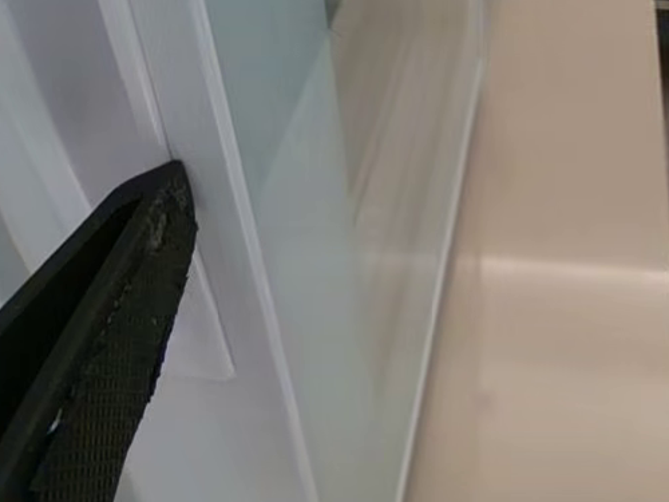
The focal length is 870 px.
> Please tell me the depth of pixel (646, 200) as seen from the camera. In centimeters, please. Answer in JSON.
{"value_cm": 44.2}
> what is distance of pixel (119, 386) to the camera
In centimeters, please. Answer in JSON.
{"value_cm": 9.6}
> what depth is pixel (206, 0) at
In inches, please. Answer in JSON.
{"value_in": 4.0}
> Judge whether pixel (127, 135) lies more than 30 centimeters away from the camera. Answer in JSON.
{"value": false}
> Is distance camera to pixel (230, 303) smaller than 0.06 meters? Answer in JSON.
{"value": false}
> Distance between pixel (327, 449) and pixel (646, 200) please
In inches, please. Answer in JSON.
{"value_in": 12.5}
